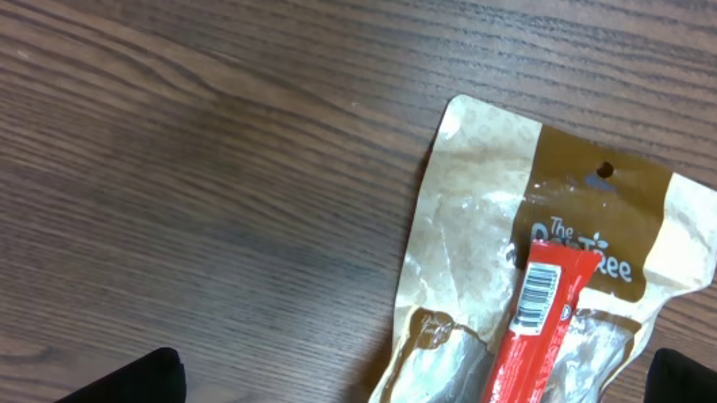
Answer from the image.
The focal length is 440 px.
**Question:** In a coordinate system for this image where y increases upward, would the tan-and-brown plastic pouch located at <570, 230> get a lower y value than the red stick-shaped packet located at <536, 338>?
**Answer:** no

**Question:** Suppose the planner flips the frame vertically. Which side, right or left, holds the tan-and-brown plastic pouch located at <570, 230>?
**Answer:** right

